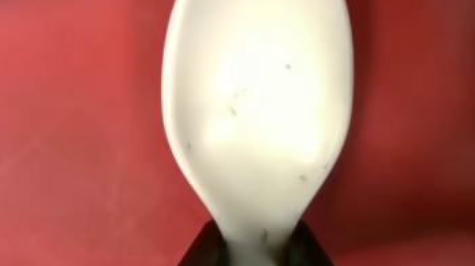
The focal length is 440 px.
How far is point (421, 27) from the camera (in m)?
0.080
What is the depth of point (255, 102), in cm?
8.0
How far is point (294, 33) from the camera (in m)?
0.076
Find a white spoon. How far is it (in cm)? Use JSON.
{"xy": [257, 57], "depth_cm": 7.7}
